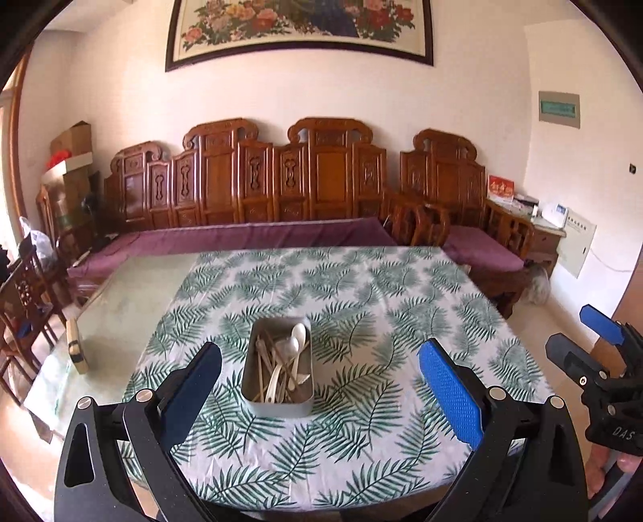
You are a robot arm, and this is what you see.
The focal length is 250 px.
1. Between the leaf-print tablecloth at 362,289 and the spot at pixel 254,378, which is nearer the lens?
The spot at pixel 254,378.
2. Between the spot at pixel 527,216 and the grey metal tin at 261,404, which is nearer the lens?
The grey metal tin at 261,404.
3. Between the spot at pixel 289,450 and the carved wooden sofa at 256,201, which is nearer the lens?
The spot at pixel 289,450.
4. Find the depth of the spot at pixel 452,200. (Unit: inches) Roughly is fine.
59 inches.
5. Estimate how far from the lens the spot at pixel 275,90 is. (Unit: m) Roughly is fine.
1.20 meters.
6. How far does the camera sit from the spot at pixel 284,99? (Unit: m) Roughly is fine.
1.24 meters.
